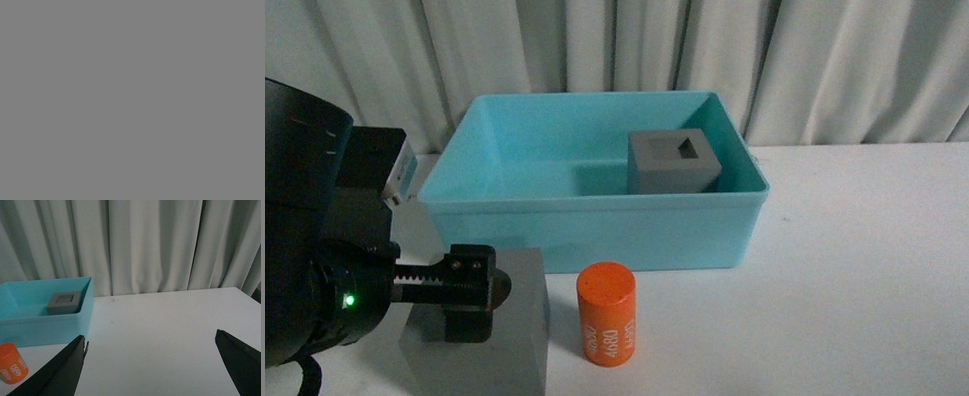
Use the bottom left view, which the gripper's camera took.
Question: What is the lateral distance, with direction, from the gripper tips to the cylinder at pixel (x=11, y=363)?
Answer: 25.7 centimetres left.

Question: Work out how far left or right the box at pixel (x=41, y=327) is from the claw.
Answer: 23.9 centimetres left.

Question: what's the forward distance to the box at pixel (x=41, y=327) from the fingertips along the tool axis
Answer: 24.8 centimetres.

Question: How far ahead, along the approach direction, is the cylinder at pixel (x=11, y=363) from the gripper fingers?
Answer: 14.8 centimetres.

